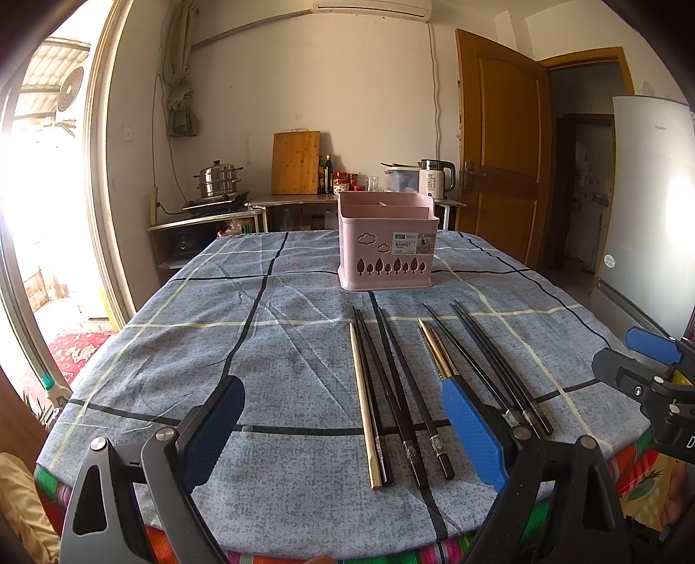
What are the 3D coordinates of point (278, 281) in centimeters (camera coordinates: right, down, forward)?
(-10.6, -3.5, 42.1)

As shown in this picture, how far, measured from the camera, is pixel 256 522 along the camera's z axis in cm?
11.6

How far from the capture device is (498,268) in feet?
1.59

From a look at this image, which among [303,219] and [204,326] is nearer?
[204,326]

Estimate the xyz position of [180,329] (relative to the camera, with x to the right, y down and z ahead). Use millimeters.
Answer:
(-212, 34, 299)

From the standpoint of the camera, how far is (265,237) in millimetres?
667

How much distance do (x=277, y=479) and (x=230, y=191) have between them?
1586 millimetres

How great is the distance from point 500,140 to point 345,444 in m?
1.81

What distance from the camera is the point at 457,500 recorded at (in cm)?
12.8

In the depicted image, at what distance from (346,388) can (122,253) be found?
146.1 cm

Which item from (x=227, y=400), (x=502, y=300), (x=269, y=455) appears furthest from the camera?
(x=502, y=300)

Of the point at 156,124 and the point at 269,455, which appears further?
the point at 156,124

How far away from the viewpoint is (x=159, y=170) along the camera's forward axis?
1.21m

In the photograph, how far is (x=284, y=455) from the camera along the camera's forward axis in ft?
0.54

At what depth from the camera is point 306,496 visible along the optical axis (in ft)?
0.45

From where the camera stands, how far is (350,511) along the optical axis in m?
0.13

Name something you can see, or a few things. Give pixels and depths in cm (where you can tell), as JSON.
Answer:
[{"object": "fridge", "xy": [647, 195]}, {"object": "pink utensil basket", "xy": [386, 247], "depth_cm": 37.9}, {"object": "single gold chopstick", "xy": [363, 403], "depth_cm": 20.8}, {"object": "blue-grey checked cloth", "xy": [216, 346], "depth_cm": 27.6}, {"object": "kettle", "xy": [436, 176], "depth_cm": 125.6}, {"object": "steamer pot", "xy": [219, 180], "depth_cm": 130.1}]

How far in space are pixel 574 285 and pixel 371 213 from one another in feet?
10.05
